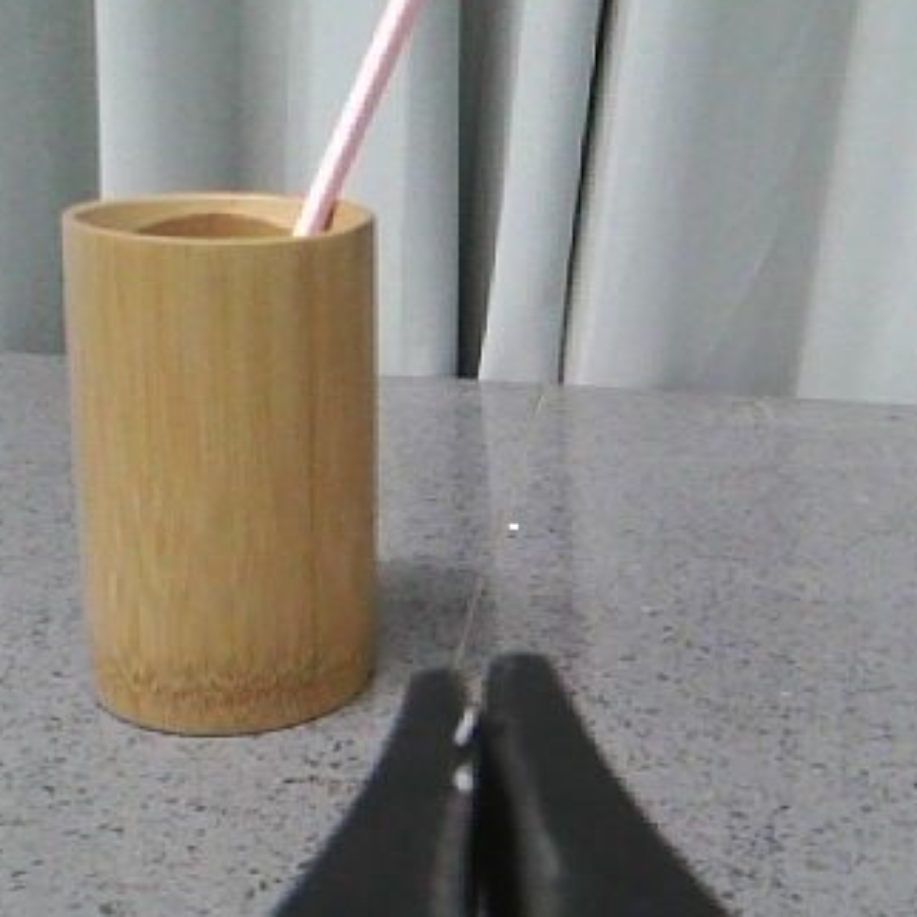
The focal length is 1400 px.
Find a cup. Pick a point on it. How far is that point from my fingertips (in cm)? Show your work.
Where the fingertips would meet: at (508, 770), depth ≈ 11.7 cm
Cup: at (217, 331), depth ≈ 32.5 cm
Forward = object depth - fingertip depth = 32.5 - 11.7 = 20.8 cm
Right of the fingertips ≈ -6.2 cm
Down from the fingertips ≈ -4.4 cm
Total distance = √(forward² + right² + down²) = √(20.8² + (-6.2)² + (-4.4)²) = 22.1 cm
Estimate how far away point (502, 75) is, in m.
0.681
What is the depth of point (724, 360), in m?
0.712
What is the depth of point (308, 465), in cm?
34.2
